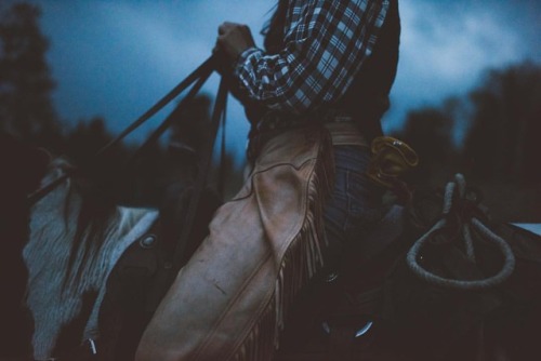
width of the coiled rope? I need it in m. Use a full sentence.
The coiled rope is approximately 0.22 m in width.
whats closer to the camera the coiled rope or the leather strap at (132, 126)
Use a full sentence.
The nearer to the camera, of the coiled rope and the leather strap at (132, 126), is the coiled rope.
camera to the belt distance pls
I need it in m. Use a full sentence.
The distance between the lens and the belt is 1.30 m.
Looking at this photo, what's the depth of the dark jeans? I need it in m. Use a full sentence.
The distance between the lens and the dark jeans is 1.25 m.
